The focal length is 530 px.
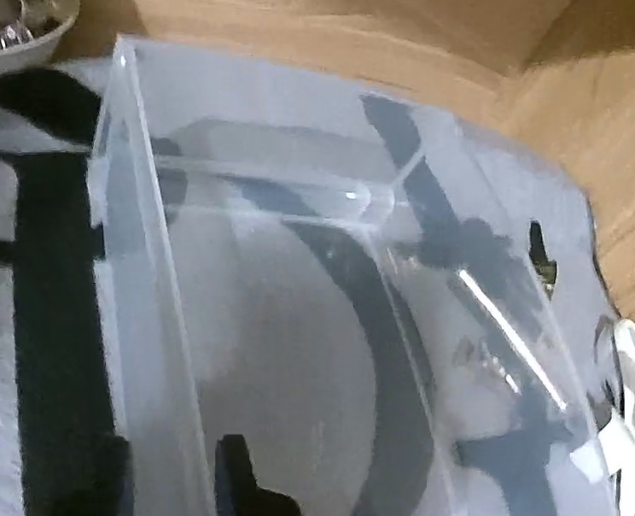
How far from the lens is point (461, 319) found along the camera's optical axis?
0.241 metres

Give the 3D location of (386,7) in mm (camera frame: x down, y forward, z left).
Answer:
(-194, 378, -64)

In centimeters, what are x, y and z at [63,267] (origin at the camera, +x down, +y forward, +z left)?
(0.2, 18.5, 9.6)

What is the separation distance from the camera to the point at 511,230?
0.214m

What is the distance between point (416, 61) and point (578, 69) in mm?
158

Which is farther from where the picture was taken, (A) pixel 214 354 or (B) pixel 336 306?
(B) pixel 336 306

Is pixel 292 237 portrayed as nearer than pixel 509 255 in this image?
No

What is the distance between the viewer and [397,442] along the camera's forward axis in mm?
216

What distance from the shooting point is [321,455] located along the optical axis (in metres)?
0.194

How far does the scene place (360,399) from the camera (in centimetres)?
21.9

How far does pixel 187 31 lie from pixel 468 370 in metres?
0.275

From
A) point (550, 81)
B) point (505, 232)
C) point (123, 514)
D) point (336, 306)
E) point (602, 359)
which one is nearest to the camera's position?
point (123, 514)

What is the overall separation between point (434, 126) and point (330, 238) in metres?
0.077

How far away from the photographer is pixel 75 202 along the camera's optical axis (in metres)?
0.206

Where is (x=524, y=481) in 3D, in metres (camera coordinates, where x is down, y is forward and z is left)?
(0.090, 0.201, -0.095)

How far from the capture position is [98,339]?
0.176 meters

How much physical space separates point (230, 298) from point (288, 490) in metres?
0.081

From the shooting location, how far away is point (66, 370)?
0.162 m

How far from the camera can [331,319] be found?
0.237m

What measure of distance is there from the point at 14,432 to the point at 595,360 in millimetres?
369

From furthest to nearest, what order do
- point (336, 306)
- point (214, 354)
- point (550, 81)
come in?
point (550, 81), point (336, 306), point (214, 354)

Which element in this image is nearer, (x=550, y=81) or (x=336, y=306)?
(x=336, y=306)

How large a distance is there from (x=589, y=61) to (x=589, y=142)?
74 millimetres
